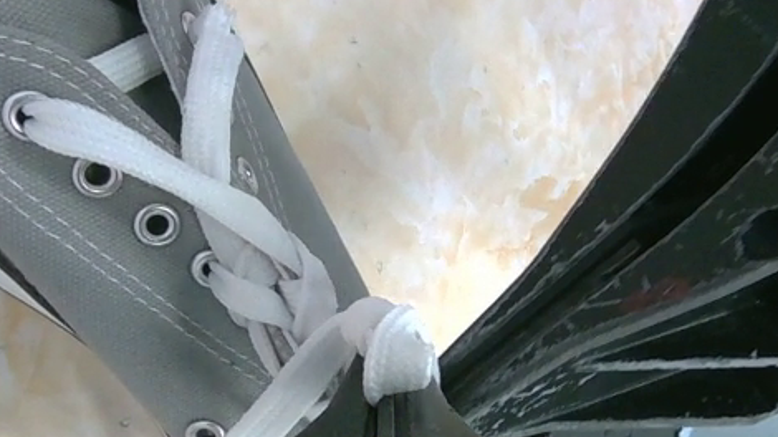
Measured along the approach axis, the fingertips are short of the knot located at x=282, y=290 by 1.3 cm.
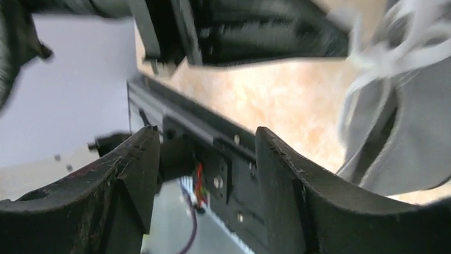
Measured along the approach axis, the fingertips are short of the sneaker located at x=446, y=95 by 1.9 cm.
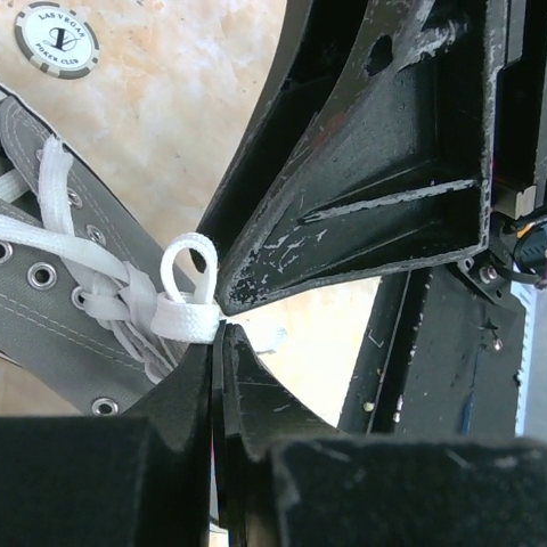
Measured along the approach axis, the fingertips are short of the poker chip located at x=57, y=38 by 15.8 cm.
